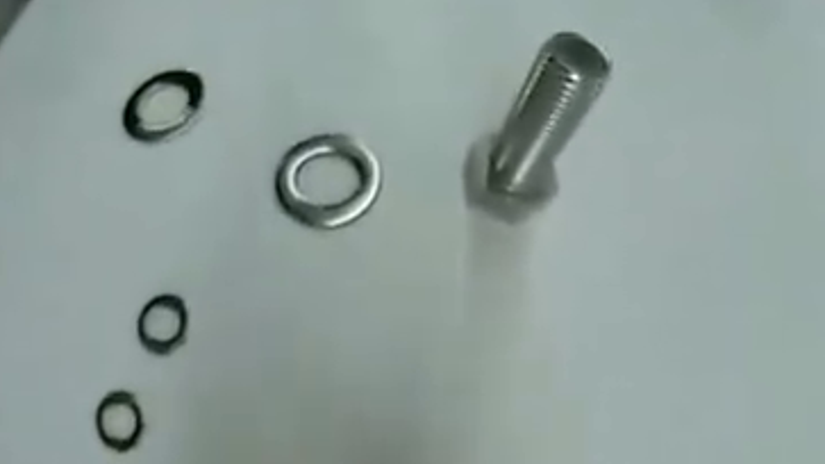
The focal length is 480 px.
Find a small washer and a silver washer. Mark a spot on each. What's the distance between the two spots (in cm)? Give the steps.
Small washer: pixel (167, 303), depth ≈ 14.1 cm
Silver washer: pixel (328, 217), depth ≈ 15.2 cm
Difference in the image plane ≈ 5.8 cm
Depth difference = 15.2 - 14.1 = 1.1 cm
Distance = √(difference in the image plane² + depth difference²) = √(5.8² + 1.1²) = 5.9 cm
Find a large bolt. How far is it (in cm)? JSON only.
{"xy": [510, 167], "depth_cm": 14.1}
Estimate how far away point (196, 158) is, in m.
0.157
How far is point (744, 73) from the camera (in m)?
0.203
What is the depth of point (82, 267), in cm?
14.3
